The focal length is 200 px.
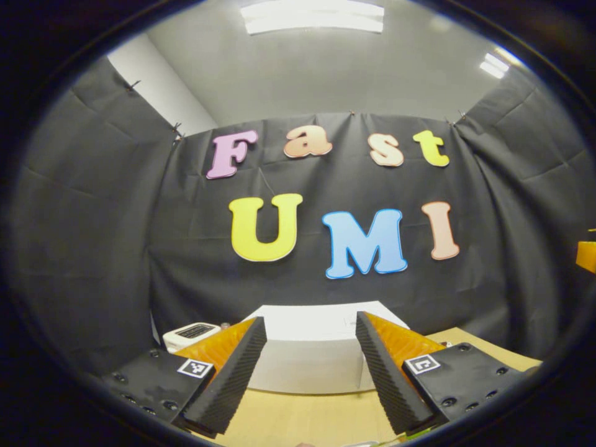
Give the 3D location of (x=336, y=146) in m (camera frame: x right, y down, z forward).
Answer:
(0.202, -0.473, 0.988)

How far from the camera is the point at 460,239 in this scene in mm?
739

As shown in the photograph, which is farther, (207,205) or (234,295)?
(207,205)

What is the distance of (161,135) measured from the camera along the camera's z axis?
1.008 m

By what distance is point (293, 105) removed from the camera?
222.5cm

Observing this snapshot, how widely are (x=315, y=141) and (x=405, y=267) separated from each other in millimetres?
846

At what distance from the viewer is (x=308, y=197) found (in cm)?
89.7

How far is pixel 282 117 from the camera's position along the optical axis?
1125 millimetres

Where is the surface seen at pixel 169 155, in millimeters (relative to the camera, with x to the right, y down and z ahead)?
(-893, -533, 1086)

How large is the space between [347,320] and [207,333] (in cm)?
47.0

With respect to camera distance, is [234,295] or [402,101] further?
[402,101]

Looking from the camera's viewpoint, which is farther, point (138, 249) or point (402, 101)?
point (402, 101)

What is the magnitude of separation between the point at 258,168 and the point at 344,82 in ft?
6.219

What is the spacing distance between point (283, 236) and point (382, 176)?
1.940 ft

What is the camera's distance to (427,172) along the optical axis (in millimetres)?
895

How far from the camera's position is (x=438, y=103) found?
1541 mm

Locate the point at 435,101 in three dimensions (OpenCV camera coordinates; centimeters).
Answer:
(166.0, -173.3, 153.8)

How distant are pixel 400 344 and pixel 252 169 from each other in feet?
3.424

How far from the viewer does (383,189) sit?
0.882 meters

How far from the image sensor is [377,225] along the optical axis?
82.4 cm

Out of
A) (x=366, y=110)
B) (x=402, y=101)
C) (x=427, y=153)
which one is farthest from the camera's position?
(x=366, y=110)

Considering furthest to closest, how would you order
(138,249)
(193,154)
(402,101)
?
1. (402,101)
2. (193,154)
3. (138,249)

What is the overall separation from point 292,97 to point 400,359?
9.148 ft
